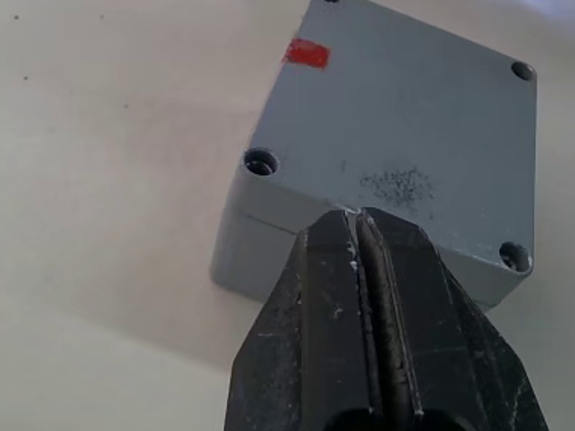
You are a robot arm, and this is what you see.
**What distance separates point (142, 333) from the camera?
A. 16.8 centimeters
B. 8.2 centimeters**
A

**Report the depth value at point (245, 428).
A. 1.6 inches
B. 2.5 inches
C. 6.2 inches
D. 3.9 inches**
B

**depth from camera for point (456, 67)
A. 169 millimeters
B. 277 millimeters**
A

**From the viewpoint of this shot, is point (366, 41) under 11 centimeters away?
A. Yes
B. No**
B

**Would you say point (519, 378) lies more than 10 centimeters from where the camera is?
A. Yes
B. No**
B

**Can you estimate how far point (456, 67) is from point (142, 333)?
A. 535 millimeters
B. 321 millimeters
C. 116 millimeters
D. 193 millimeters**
C

